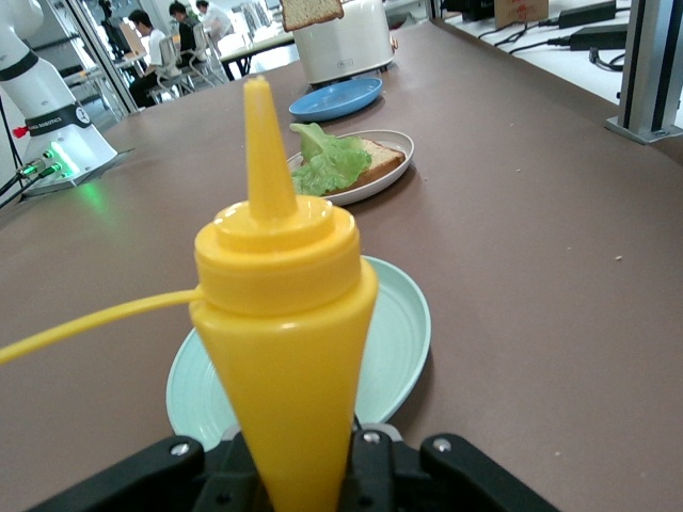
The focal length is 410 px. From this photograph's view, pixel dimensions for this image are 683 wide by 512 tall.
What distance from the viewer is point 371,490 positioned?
3.52 inches

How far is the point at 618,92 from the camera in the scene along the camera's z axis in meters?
0.562

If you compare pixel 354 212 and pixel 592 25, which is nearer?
pixel 354 212

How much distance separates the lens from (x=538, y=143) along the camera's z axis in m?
0.501

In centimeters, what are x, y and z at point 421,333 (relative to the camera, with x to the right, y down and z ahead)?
(5.3, 5.2, 28.5)

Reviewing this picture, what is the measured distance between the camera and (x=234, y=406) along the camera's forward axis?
0.100 metres

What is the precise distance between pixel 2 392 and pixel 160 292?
0.163 metres

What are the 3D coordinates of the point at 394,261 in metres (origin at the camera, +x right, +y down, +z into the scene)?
(0.047, 0.004, 0.388)

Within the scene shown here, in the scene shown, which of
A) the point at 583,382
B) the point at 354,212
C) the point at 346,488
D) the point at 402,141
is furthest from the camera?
the point at 402,141

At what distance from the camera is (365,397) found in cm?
27.1

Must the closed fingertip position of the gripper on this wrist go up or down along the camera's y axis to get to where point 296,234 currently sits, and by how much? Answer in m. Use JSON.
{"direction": "up", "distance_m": 0.065}

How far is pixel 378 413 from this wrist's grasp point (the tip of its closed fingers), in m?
0.091

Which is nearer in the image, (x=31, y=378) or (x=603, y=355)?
(x=603, y=355)

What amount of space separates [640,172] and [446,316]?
0.852ft

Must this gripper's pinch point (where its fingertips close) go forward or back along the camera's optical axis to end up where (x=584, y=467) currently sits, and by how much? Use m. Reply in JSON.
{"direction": "forward", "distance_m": 0.044}

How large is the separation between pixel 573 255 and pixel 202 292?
1.059 feet

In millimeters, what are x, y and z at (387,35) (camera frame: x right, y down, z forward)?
(108, -551, 1017)

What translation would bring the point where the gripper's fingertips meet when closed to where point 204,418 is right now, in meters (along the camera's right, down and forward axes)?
(-0.083, 0.049, 0.112)

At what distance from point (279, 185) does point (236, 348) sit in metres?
0.036

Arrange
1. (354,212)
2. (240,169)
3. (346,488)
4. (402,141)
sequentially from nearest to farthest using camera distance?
(346,488)
(354,212)
(402,141)
(240,169)

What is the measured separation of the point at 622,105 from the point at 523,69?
33.9 centimetres

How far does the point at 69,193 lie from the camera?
0.883 m

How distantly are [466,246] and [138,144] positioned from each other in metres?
1.020

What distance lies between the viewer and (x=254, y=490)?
9.8 cm

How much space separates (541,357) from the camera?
265mm

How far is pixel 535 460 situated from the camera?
0.216 meters

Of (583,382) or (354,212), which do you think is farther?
(354,212)
